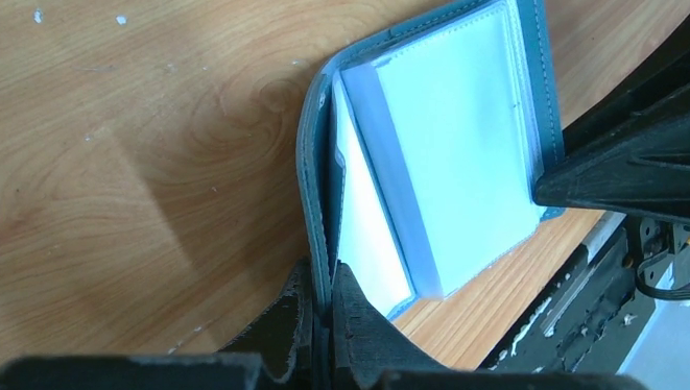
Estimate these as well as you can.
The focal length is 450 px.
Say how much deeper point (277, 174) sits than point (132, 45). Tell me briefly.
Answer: 0.030 metres behind.
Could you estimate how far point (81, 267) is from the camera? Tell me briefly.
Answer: About 0.113 metres from the camera.
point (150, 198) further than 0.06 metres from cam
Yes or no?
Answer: Yes
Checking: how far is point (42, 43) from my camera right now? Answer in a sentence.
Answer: It's roughly 0.104 metres from the lens.
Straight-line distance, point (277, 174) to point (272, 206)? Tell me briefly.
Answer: roughly 0.011 metres
